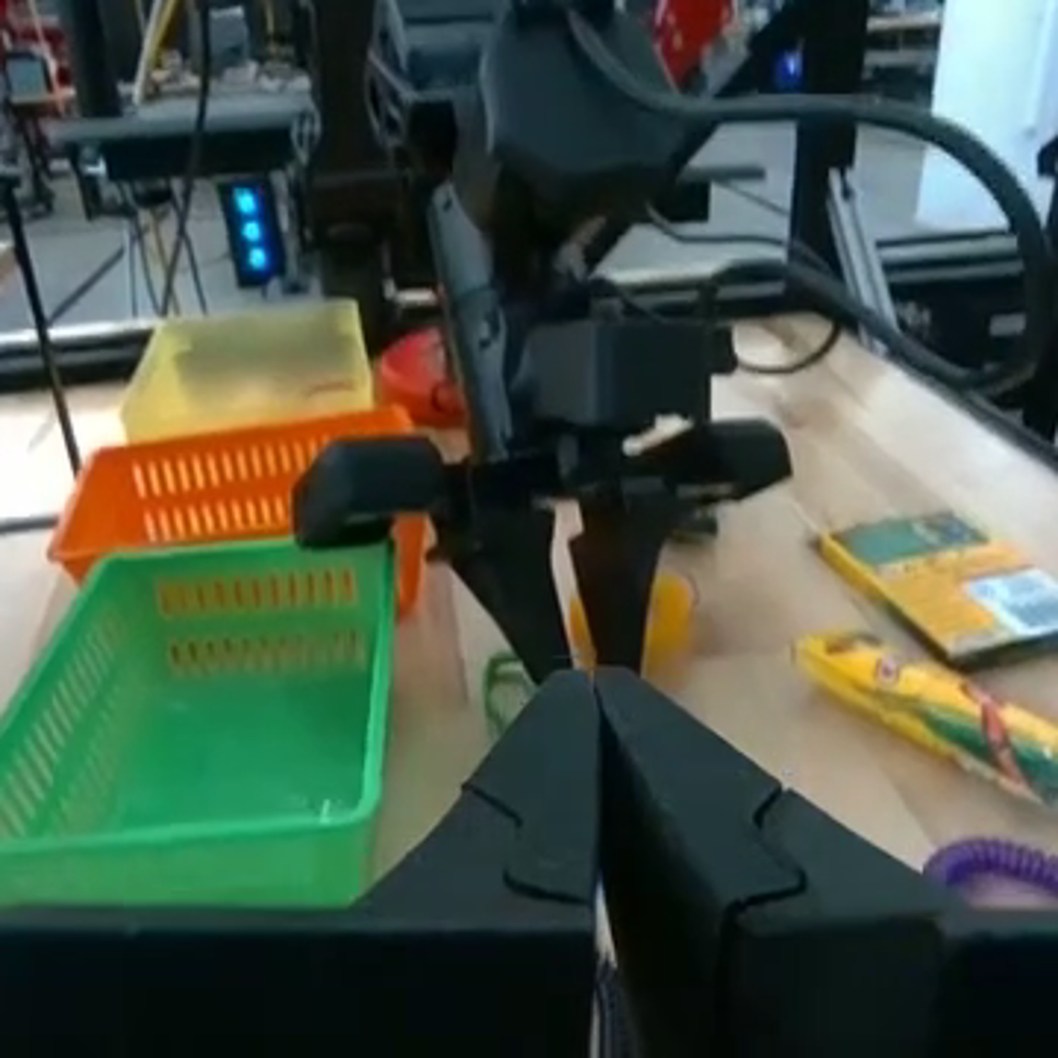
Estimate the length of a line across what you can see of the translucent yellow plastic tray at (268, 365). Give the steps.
Real size ≈ 14.4 cm
Edge pixels: (131, 385), (361, 351)
Size in pixels = √((361 - 131)² + (385 - 351)²) = 232 px
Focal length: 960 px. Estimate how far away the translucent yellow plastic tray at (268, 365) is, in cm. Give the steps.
Depth = focal length · real size / size in pixels = 960 · 14.4 / 232 = 59.6 cm
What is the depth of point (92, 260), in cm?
427.3
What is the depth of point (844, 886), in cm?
6.0
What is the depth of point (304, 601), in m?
0.367
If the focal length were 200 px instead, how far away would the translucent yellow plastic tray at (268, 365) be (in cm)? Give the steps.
Depth = focal length · real size / size in pixels = 200 · 14.4 / 232 = 12.4 cm
